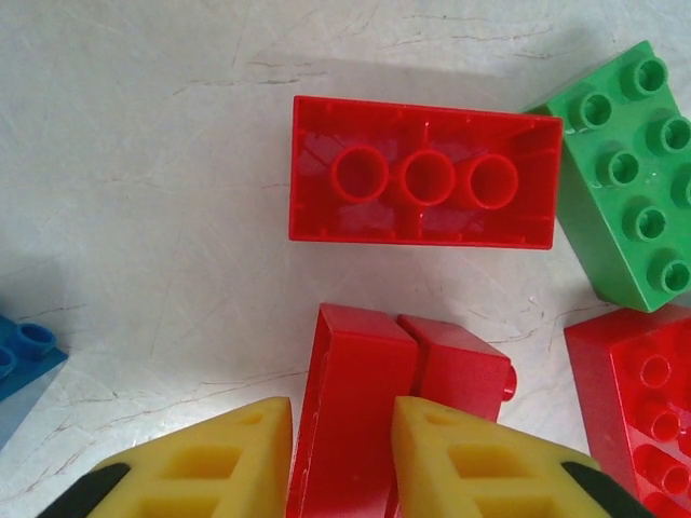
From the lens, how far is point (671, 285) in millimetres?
112

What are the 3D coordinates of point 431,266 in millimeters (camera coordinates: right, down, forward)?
(27, 2, 123)

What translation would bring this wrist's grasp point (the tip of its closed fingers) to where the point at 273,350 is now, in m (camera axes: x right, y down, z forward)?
(-0.019, -0.010, 0.027)

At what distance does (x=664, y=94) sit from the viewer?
0.349 ft

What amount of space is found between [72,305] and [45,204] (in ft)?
0.089

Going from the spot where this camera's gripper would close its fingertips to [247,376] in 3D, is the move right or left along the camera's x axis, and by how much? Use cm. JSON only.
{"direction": "left", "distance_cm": 2.7}

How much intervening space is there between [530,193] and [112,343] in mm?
116

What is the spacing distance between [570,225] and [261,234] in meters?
0.089

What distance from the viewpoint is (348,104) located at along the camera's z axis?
9.2 cm

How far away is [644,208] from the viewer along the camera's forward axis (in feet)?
0.345

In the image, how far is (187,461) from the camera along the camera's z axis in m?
0.070

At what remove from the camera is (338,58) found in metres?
0.114

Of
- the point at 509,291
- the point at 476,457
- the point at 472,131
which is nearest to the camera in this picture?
the point at 476,457

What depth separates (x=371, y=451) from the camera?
0.088 metres

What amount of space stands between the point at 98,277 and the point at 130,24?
0.214 feet

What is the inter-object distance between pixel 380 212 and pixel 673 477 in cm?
11.0

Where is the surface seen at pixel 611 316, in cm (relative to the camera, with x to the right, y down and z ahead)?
(8.4, 1.7, 12.9)

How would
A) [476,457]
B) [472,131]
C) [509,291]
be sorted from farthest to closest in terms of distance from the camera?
[509,291] > [472,131] > [476,457]

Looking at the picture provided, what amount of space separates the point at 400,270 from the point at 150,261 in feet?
0.224

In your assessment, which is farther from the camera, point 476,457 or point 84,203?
point 84,203

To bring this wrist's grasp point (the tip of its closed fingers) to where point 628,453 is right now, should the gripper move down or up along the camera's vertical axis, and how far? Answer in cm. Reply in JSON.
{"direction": "down", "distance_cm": 2.0}

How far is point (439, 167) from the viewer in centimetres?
10.0

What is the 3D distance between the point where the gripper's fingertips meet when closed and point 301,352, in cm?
3.1

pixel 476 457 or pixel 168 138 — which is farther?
pixel 168 138

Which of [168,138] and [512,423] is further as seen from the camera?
[512,423]

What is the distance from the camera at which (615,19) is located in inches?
4.84

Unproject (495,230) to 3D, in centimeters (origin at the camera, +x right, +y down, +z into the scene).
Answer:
(4.1, -0.8, 11.2)
